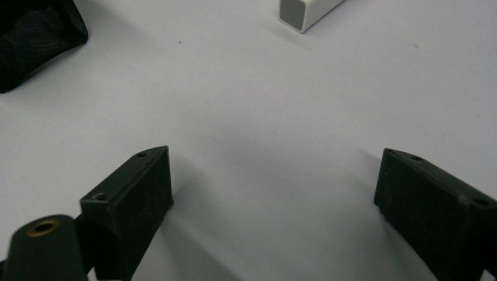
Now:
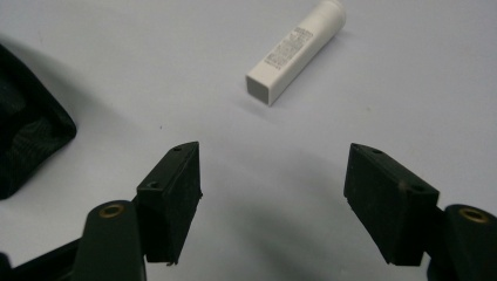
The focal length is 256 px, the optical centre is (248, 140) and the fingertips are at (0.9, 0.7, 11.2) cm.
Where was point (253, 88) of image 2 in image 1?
[287, 6]
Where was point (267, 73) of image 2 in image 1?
out of view
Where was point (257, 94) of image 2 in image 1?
[289, 17]
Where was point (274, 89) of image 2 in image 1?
[312, 9]
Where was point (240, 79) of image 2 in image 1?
[273, 4]
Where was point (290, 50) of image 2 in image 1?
out of view
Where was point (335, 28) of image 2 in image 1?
out of view
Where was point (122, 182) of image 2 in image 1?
[132, 93]
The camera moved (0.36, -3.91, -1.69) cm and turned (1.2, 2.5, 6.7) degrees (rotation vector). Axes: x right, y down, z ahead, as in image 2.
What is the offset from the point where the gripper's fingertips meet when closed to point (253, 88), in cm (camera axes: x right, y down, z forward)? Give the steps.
Match in image 1: (287, 6)
Lens distortion: small
Corrected for the turn = (287, 6) rotated by (-1.2, -2.5, -6.7) degrees = (260, 10)
Disparity in y = 10 - 88 = -78 px
Pixels from centre = 10 - 140 = -130 px
Depth = (focal length × move down - pixels from centre × move ahead) / disparity = (256 × (-3.91) - (-130) × (-1.69)) / (-78) = (-1000.96 - 219.7) / (-78) = -1220.66 / (-78) = 15.6 cm
Right of the camera = (x - centre x) × depth / focal length = (253 - 248) × 15.6 / 256 = 0.3 cm
Down from the camera = (y - centre y) × depth / focal length = (88 - 140) × 15.6 / 256 = -3.2 cm
Offset = (right, down, depth) - fingertips = (0.3, -3.2, 15.6) - (0.9, 0.7, 11.2) = (-0.6, -3.9, 4.4) cm
Between the fingers? no
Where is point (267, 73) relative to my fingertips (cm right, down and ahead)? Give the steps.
Match in image 1: out of view, so can't triangulate
Depth by eye ≈ 15.3 cm
Right of the camera = (x - centre x) × depth / focal length = (267 - 248) × 15.3 / 256 = 1.1 cm
Down from the camera = (y - centre y) × depth / focal length = (73 - 140) × 15.3 / 256 = -4.0 cm
Offset = (right, down, depth) - fingertips = (1.1, -4.0, 15.3) - (0.9, 0.7, 11.2) = (0.2, -4.7, 4.1) cm
Between the fingers? no
